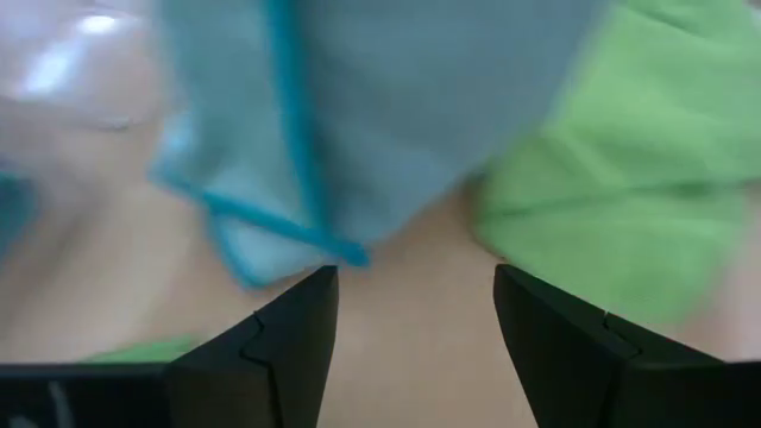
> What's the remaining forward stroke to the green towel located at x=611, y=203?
0.102 m
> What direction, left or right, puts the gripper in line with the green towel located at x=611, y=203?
Right
